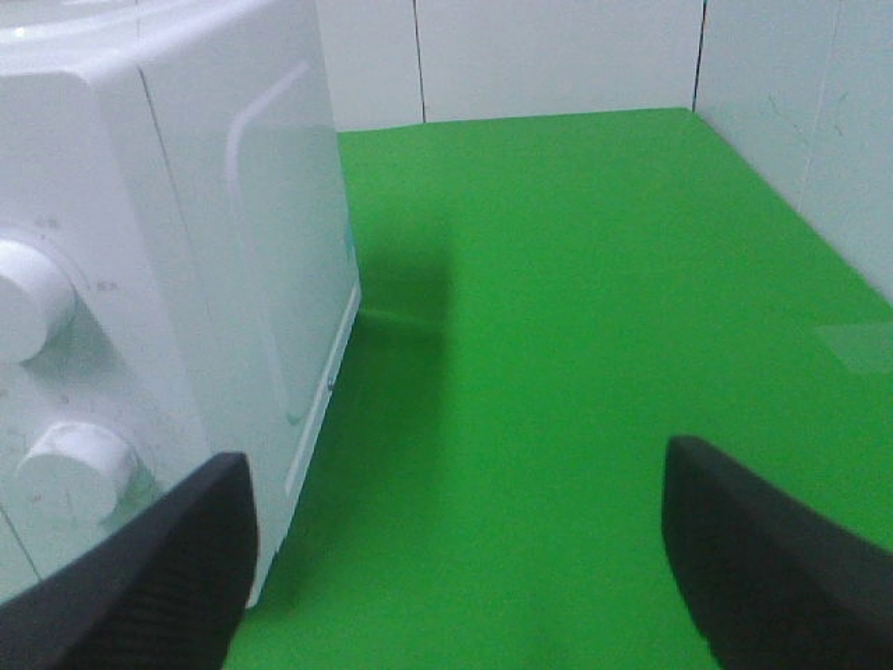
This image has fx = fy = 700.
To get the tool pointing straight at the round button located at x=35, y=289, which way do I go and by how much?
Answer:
124 mm left, 1 mm up.
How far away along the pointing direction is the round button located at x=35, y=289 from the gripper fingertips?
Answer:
~105 mm.
